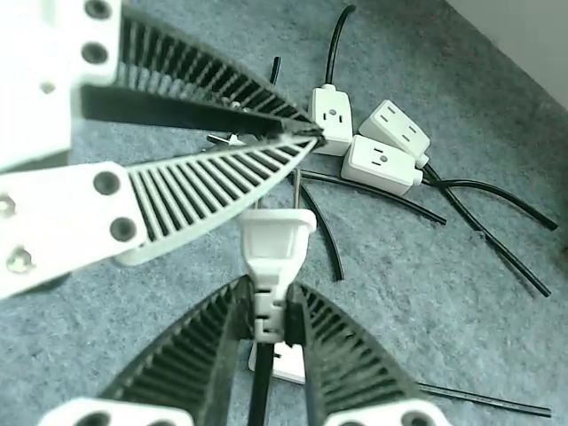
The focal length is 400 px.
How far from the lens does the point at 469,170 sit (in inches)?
12.83

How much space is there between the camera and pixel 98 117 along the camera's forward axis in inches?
4.15

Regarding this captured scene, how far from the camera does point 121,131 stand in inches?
10.20

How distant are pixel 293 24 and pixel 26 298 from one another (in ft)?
0.94

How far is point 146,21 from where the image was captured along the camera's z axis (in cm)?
9.7

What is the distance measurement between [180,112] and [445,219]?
233 mm

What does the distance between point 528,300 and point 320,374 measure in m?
0.26

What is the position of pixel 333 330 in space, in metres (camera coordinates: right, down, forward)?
(0.009, 0.028, 0.096)

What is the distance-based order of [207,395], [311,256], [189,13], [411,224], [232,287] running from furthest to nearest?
[189,13]
[411,224]
[311,256]
[232,287]
[207,395]

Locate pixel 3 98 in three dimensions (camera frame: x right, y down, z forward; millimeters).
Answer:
(-55, -22, 76)

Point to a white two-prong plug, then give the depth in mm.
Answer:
[277, 235], 118 mm

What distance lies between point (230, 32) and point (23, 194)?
11.34 inches

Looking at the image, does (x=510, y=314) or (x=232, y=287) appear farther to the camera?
(x=510, y=314)

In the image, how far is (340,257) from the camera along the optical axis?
258mm

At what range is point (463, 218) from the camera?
301 mm

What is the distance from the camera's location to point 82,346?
0.20 m

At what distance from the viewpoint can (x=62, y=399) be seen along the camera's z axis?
0.19 m

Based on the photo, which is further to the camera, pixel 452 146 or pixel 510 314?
pixel 452 146
